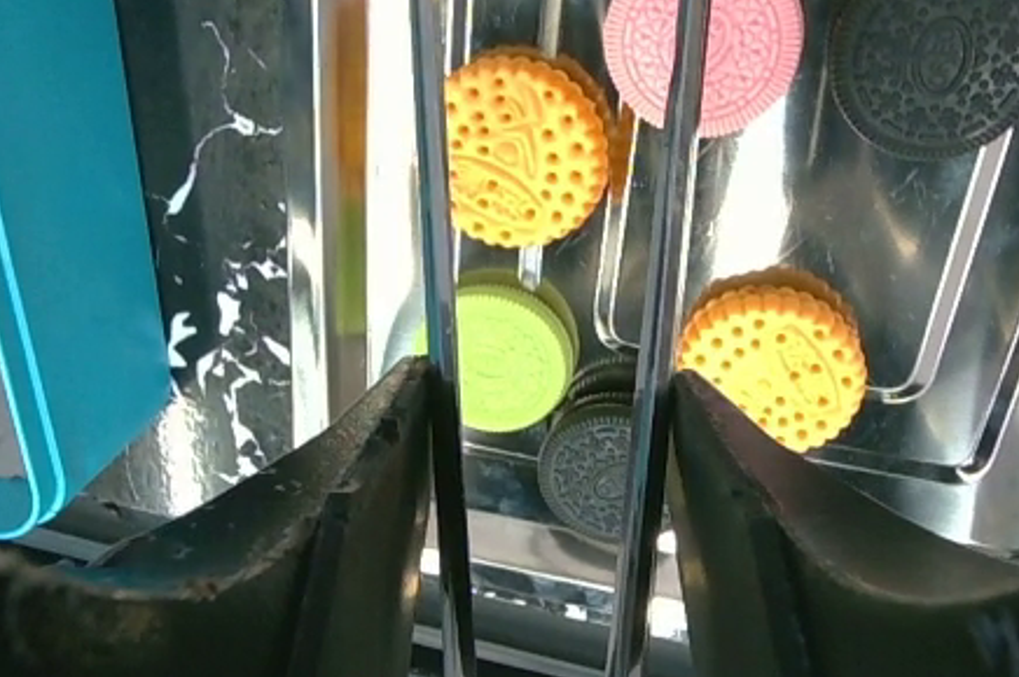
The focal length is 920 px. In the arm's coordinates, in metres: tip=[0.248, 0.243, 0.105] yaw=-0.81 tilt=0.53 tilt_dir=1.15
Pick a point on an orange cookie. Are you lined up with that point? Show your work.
Orange cookie: pixel (529, 136)
Spot straight below the gripper: (634, 208)
Gap right in the image: about -0.024 m
Gap up in the image: about 0.021 m
Image right, in the arm's axes = (cos(yaw), sin(yaw)) = (cos(-0.81), sin(-0.81)) = (0.689, -0.724)
Image up, in the arm's axes = (-sin(yaw), cos(yaw)) = (0.724, 0.689)
Move = gap right * image right + gap up * image up = -0.024 * (0.689, -0.724) + 0.021 * (0.724, 0.689) = (-0.001, 0.032) m
Target = tip + move = (0.248, 0.243) + (-0.001, 0.032) = (0.247, 0.275) m
Distance to move = sqrt((-0.001)^2 + 0.032^2) = 0.032 m
Lined up (within 0.02 m)? 0.032 >= 0.02, so no
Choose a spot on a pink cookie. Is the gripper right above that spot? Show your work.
Pink cookie: pixel (756, 31)
Spot straight below the gripper: (634, 208)
Gap right in the image: about 0.027 m
Gap up in the image: about 0.046 m
Image right, in the arm's axes = (cos(yaw), sin(yaw)) = (cos(-0.81), sin(-0.81)) = (0.689, -0.724)
Image up, in the arm's axes = (-sin(yaw), cos(yaw)) = (0.724, 0.689)
Move = gap right * image right + gap up * image up = 0.027 * (0.689, -0.724) + 0.046 * (0.724, 0.689) = (0.052, 0.012) m
Target = tip + move = (0.248, 0.243) + (0.052, 0.012) = (0.300, 0.255) m
Distance to move = sqrt(0.052^2 + 0.012^2) = 0.053 m
Lined up (within 0.02 m)? 0.053 >= 0.02, so no
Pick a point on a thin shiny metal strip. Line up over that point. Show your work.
Thin shiny metal strip: pixel (445, 400)
Spot straight below the gripper: (634, 208)
Gap right in the image: about -0.012 m
Gap up in the image: about 0.005 m (measured parallel to the ground, though from here the point appears below the landing spot)
Image right, in the arm's axes = (cos(yaw), sin(yaw)) = (cos(-0.81), sin(-0.81)) = (0.689, -0.724)
Image up, in the arm's axes = (-sin(yaw), cos(yaw)) = (0.724, 0.689)
Move = gap right * image right + gap up * image up = -0.012 * (0.689, -0.724) + 0.005 * (0.724, 0.689) = (-0.005, 0.012) m
Target = tip + move = (0.248, 0.243) + (-0.005, 0.012) = (0.243, 0.255) m
Distance to move = sqrt((-0.005)^2 + 0.012^2) = 0.013 m
Already lined up (within 0.02 m)? 0.013 < 0.02, so yes
